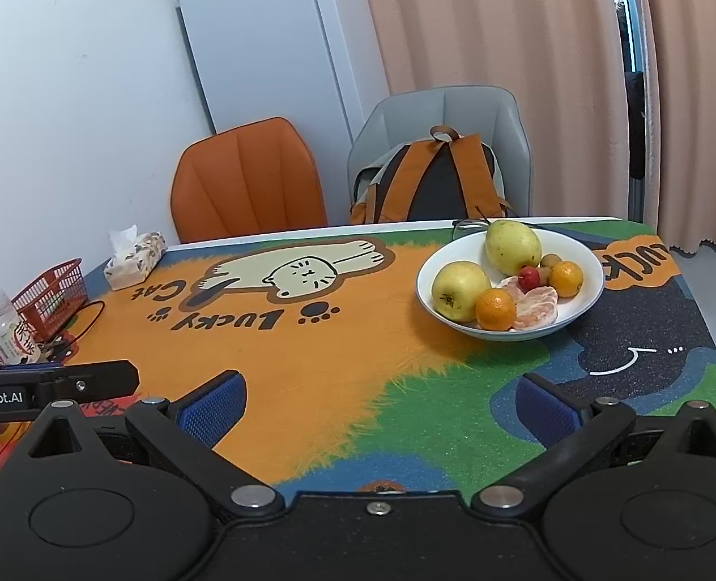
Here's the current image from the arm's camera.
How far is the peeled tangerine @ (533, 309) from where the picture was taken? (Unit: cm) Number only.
37.8
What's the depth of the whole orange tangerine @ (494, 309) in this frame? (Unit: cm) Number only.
36.1
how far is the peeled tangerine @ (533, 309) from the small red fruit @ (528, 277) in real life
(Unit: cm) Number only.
5.5
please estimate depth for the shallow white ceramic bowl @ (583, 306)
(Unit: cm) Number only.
36.8
